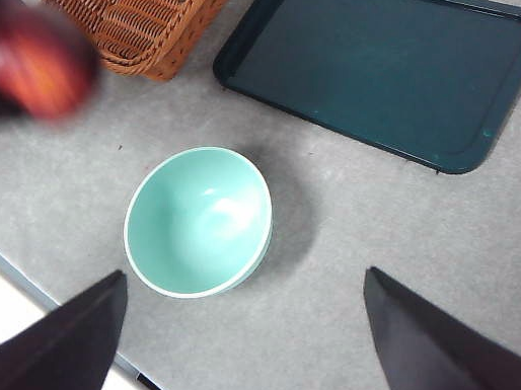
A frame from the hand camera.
[request] Could you work out how far sideways the hand needs to shift to line up with the plum at [35, 60]?
[reply] Best guess: 8.5 cm left.
[request] Along the gripper's forward direction, how far do the fingertips have left to the plum at [35, 60]?
[reply] Around 8.6 cm forward.
[request] In this wrist-cam shot, should you move up or down to point straight at the plum at [35, 60]?
[reply] Up from the camera's view.
